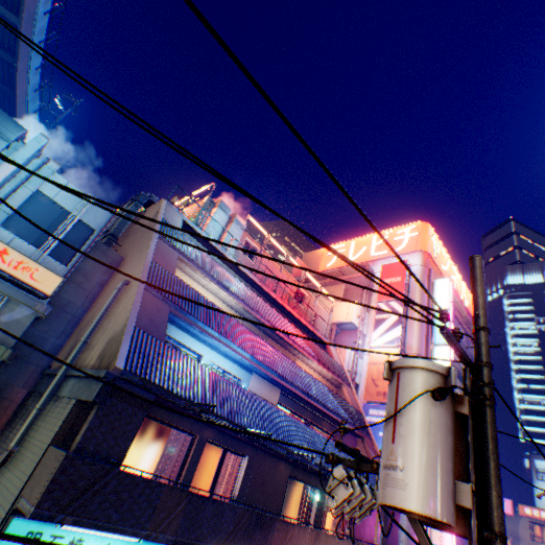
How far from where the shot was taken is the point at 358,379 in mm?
28440

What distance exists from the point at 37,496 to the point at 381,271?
98.8 ft

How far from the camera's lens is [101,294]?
1409 centimetres

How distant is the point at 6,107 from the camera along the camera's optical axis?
90.2 feet

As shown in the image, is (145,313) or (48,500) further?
(145,313)

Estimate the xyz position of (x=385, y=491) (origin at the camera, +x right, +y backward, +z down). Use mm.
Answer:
(1226, -3657, 2343)

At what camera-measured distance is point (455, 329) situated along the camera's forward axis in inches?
178

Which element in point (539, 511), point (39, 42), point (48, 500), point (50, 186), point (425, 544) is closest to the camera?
point (425, 544)

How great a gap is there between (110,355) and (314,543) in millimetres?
10700

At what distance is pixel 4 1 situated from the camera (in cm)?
2014

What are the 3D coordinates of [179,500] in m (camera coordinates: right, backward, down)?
(-2.56, -9.67, 6.28)

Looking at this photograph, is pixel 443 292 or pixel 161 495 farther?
pixel 443 292

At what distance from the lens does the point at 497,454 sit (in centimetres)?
395

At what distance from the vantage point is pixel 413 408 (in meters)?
3.92

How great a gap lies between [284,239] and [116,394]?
219 feet

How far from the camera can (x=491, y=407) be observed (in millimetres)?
4219

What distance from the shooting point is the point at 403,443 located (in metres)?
3.77

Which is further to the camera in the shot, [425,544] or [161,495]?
[161,495]

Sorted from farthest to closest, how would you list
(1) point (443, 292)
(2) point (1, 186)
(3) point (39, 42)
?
(1) point (443, 292) → (3) point (39, 42) → (2) point (1, 186)

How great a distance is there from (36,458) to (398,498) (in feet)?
29.9

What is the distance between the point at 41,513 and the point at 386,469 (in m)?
7.76

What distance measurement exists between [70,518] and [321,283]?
3314 cm

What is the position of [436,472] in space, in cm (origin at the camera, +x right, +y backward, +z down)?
(174, -355, 210)
